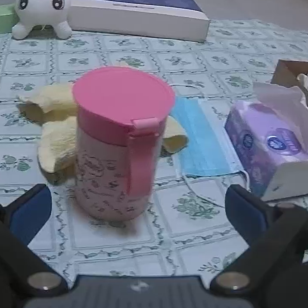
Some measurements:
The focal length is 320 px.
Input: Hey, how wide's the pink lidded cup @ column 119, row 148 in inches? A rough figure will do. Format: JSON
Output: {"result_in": 3}
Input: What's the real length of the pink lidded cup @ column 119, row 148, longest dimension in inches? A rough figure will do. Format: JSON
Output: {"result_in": 6}
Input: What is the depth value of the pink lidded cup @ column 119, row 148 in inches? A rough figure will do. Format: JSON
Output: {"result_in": 11}
